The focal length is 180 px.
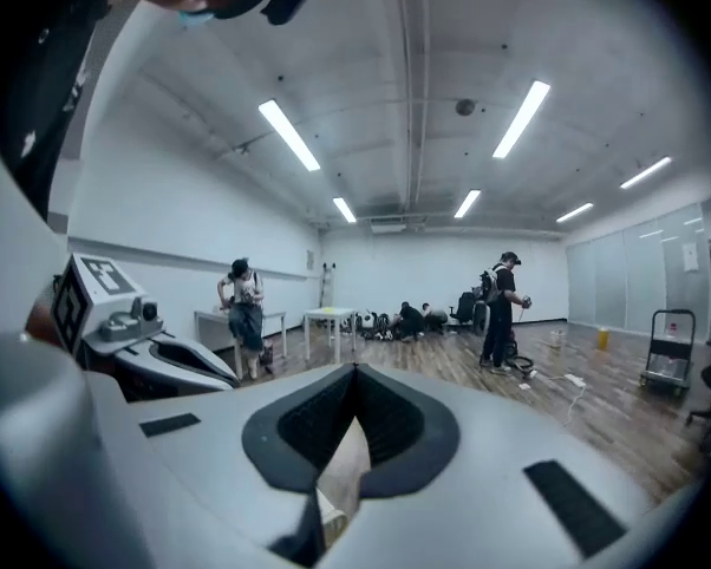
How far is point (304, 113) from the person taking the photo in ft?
5.696

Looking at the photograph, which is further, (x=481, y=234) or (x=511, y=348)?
(x=481, y=234)

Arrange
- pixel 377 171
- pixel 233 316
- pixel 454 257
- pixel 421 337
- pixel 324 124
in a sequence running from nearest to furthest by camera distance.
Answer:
pixel 233 316 < pixel 324 124 < pixel 377 171 < pixel 421 337 < pixel 454 257

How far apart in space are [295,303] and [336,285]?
150.7cm

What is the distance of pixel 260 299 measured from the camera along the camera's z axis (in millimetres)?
2078

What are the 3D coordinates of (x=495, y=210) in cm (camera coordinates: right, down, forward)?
(388.9, -200.4, 392.8)

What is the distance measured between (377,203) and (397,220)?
0.708 metres

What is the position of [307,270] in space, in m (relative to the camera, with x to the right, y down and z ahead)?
(-1.401, -0.395, 5.075)

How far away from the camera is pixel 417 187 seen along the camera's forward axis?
11.716 ft

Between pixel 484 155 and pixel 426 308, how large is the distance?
3802 millimetres

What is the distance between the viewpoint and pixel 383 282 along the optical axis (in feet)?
17.238

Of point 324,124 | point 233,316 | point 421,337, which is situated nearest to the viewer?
point 233,316

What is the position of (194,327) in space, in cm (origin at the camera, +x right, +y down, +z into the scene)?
(-236.0, 66.1, 204.7)

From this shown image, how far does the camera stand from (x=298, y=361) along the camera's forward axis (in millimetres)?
2561

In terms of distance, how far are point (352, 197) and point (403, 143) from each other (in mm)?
2022

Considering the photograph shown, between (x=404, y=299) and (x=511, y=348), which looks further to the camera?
(x=404, y=299)

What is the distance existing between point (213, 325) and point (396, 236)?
4.955m

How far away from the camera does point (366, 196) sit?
4.083m

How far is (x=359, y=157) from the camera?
9.003ft

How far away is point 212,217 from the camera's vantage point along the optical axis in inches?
85.29

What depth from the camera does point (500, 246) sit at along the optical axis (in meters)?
4.326

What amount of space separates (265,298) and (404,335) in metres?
3.154
